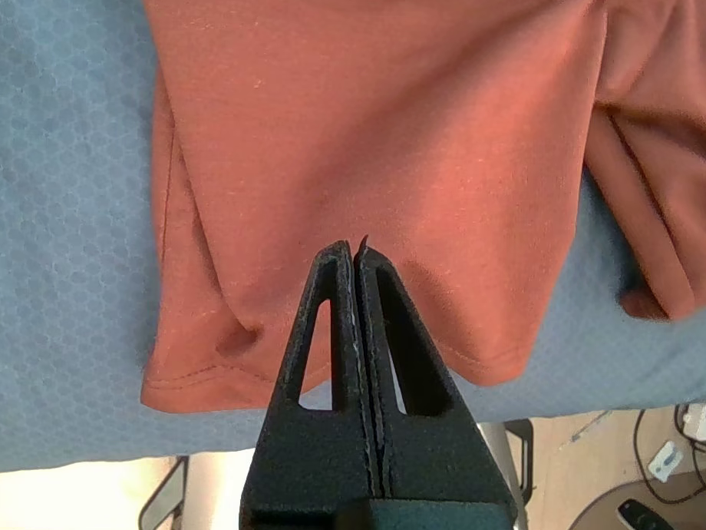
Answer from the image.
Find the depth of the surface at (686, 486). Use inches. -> About 50.0 inches from the camera.
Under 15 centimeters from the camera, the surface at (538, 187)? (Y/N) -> N.
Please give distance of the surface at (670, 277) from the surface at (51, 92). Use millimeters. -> That's roughly 345 millimeters.
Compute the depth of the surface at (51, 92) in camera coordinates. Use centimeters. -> The depth is 20.2 centimeters.
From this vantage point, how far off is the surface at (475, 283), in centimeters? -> Somewhere near 24.9 centimeters.
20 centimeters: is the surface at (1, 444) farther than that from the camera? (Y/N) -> Y.
